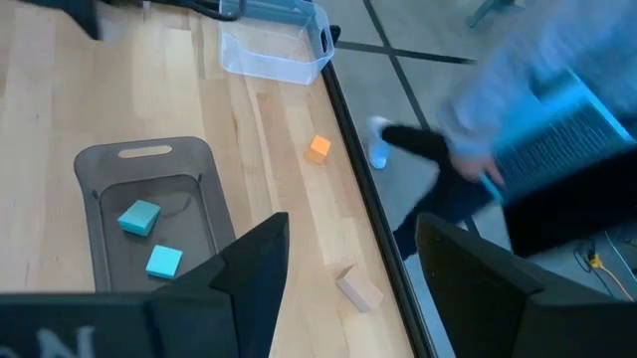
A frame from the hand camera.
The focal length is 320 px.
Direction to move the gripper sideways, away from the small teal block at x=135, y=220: right.
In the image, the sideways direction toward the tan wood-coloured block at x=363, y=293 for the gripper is right.
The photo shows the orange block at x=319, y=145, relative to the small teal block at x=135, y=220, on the right.
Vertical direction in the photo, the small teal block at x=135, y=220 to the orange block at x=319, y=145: up.
